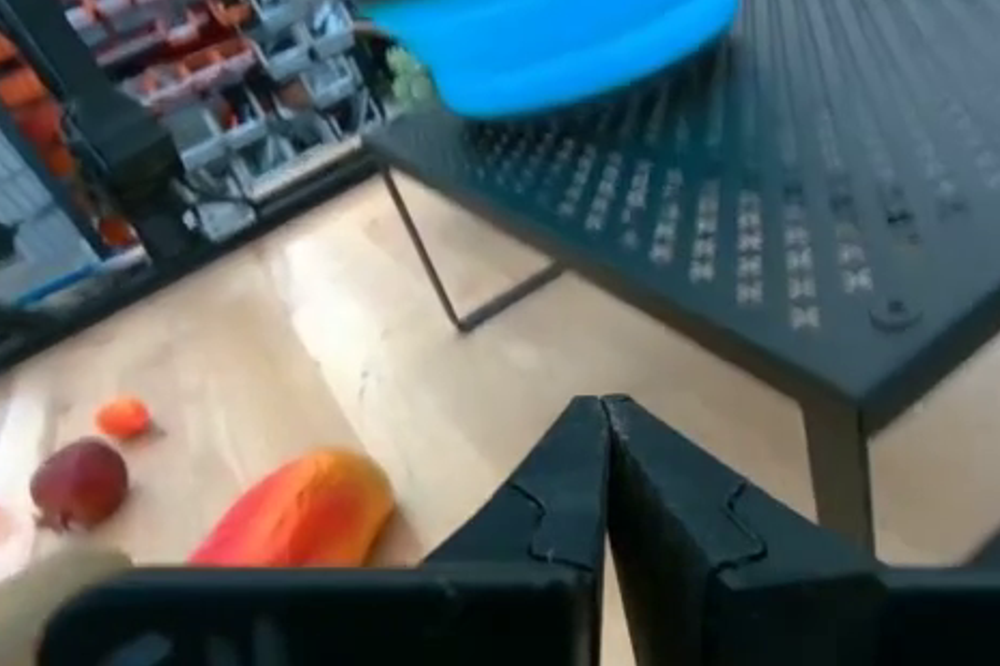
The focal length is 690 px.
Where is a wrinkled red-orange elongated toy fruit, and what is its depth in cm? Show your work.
Position in the image: (304, 523)
Edges: (231, 508), (392, 508)
Size in the image = 392 - 231 = 161 px
Actual size ~ 6.8 cm
Depth = focal length * actual size / size in the image = 690 * 6.8 / 161 = 29.1 cm
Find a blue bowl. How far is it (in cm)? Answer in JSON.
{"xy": [558, 29], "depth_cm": 25.0}
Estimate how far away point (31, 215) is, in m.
2.44
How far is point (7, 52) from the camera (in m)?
2.15
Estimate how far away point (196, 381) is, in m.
0.51
